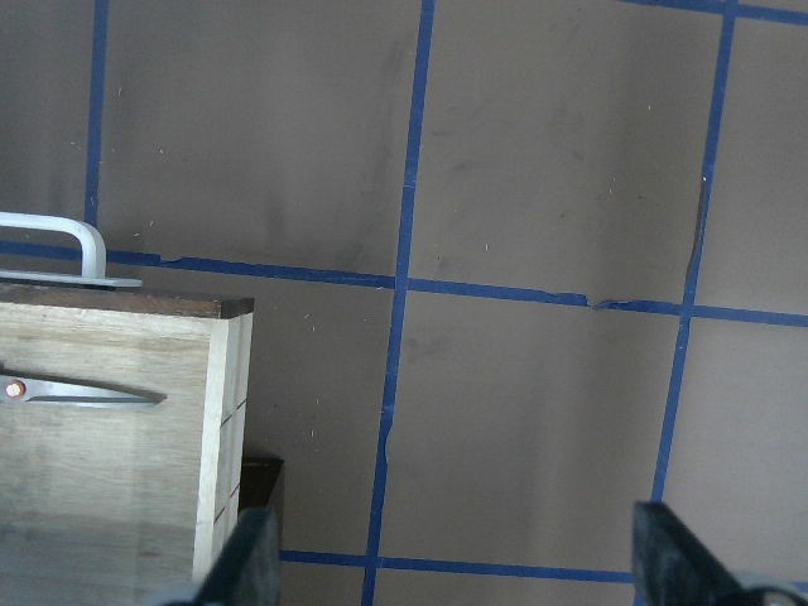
To reach the scissors seen at (20, 388), the hand has to go left.
Measured along the approach axis, the fingertips are short of the scissors seen at (20, 388) by 178 mm.
